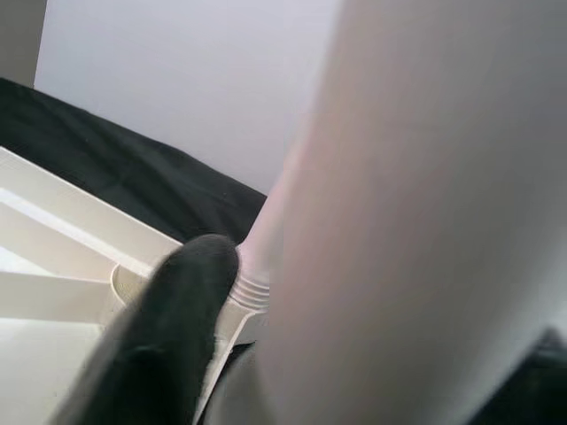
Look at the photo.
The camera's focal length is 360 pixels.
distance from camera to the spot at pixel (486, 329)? about 9.6 cm
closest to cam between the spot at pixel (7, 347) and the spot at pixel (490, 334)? the spot at pixel (490, 334)
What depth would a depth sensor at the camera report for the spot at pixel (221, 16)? about 44.2 cm
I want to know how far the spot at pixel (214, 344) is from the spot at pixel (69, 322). about 20.7 cm
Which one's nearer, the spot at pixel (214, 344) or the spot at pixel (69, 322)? the spot at pixel (214, 344)
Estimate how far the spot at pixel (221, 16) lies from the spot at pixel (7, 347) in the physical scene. about 40.8 cm
